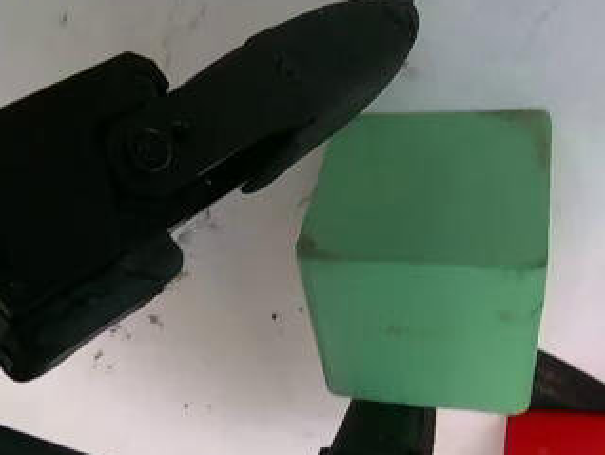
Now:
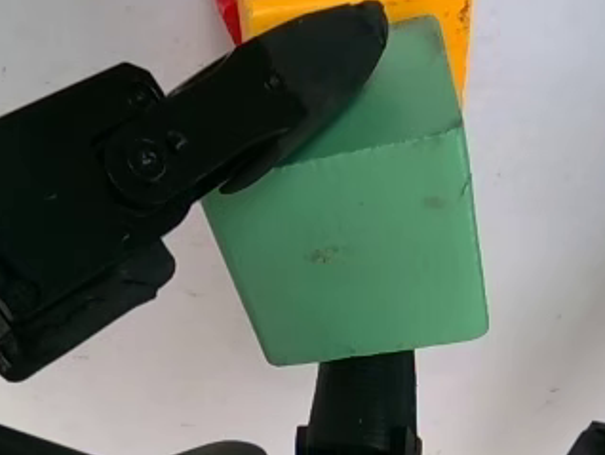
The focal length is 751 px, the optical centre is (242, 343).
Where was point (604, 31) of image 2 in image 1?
out of view
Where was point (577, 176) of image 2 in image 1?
out of view
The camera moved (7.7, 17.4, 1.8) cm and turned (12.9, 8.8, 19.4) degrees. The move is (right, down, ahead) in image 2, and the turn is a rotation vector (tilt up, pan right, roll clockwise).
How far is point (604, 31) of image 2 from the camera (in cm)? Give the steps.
Match in image 1: out of view, so can't triangulate
Estimated depth: about 26.6 cm
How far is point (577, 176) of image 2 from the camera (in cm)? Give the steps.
Match in image 1: out of view, so can't triangulate
Estimated depth: about 30.6 cm
